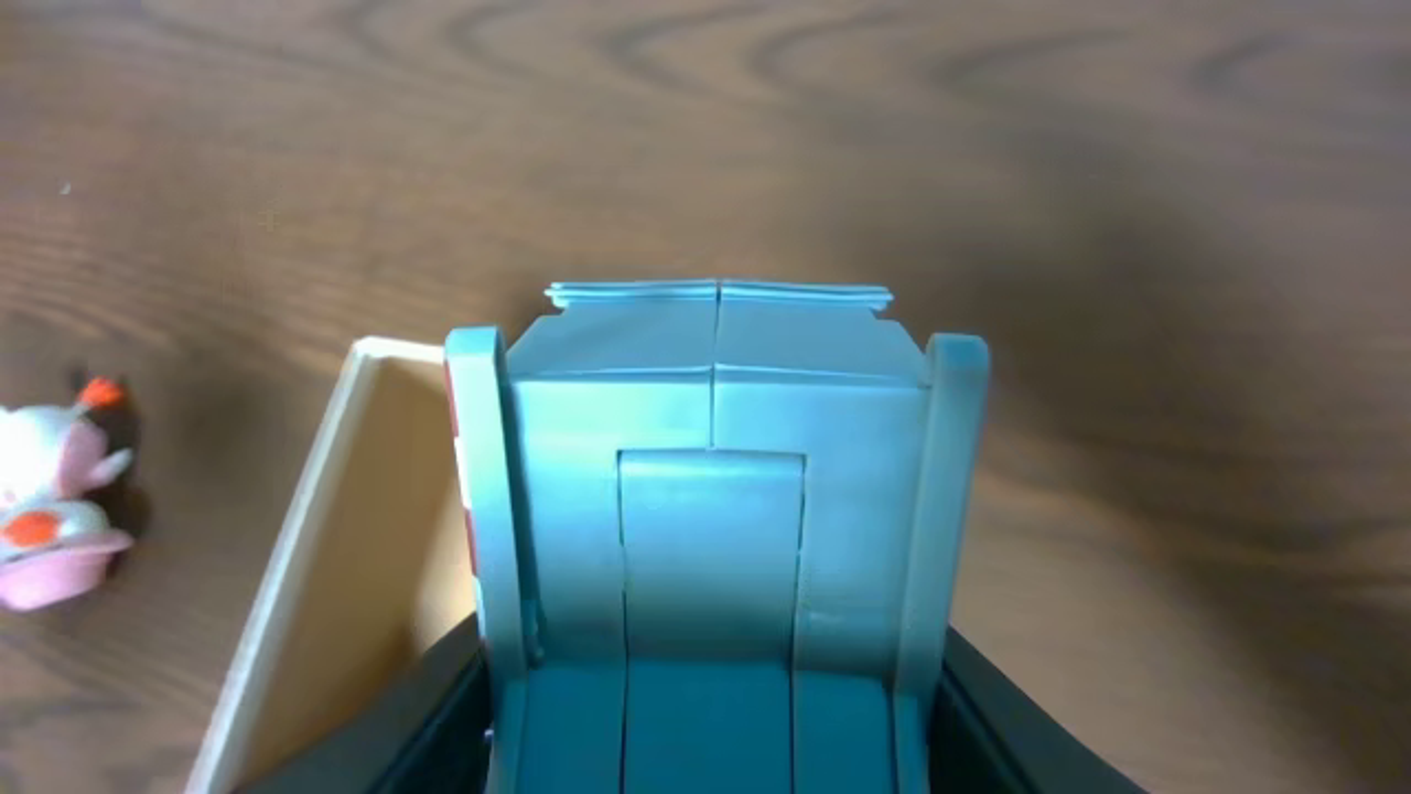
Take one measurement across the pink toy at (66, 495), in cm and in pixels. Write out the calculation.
Real size ~ 10.0 cm
Edges: (66, 409), (66, 596)
Apparent size = 596 - 409 = 187 px
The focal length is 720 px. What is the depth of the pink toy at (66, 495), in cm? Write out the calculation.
Depth = focal length * real size / apparent size = 720 * 10.0 / 187 = 38.5 cm
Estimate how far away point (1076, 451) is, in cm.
33.2
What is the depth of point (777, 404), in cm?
6.7
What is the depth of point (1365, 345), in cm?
32.6
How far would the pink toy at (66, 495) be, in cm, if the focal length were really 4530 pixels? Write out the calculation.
Depth = focal length * real size / apparent size = 4530 * 10.0 / 187 = 242.2 cm
